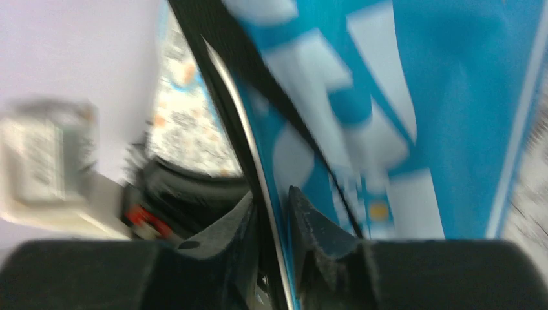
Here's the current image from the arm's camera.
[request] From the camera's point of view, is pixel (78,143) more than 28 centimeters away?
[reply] nope
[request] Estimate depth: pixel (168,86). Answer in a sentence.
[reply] Pixel (168,86) appears at a camera distance of 60.1 centimeters.
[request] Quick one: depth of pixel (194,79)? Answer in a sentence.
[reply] The photo places pixel (194,79) at a depth of 52.8 centimeters.
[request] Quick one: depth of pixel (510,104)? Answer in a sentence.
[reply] Pixel (510,104) sits 21.2 centimeters from the camera.
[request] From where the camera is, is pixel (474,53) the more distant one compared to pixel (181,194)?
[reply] yep
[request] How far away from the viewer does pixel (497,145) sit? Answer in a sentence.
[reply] The camera sees pixel (497,145) at a depth of 21.8 centimeters.
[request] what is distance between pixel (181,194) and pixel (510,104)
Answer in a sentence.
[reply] The distance from pixel (181,194) to pixel (510,104) is 25.0 centimeters.
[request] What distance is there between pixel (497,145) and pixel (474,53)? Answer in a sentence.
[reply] The vector from pixel (497,145) to pixel (474,53) has a length of 7.5 centimeters.
